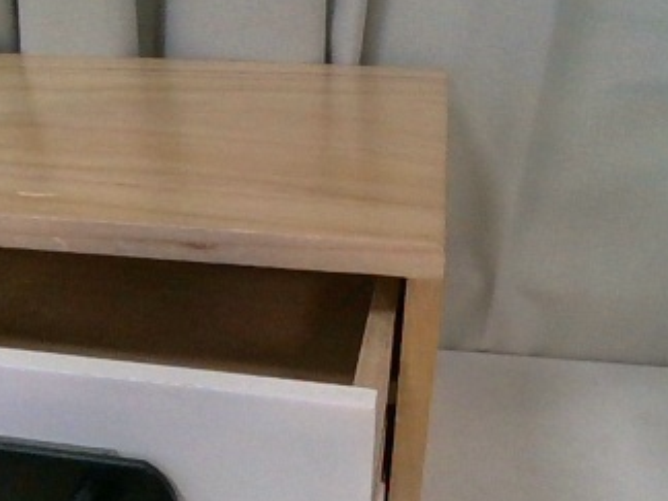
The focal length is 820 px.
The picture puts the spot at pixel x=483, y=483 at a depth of 47.7 cm.
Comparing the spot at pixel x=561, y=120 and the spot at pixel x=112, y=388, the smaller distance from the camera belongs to the spot at pixel x=112, y=388.
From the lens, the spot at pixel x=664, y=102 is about 52.4 cm away.
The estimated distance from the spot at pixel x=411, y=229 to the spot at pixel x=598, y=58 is 29.9 cm.
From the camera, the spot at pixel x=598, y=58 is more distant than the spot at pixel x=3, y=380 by 30.7 cm.
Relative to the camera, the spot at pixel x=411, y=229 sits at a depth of 26.8 cm.
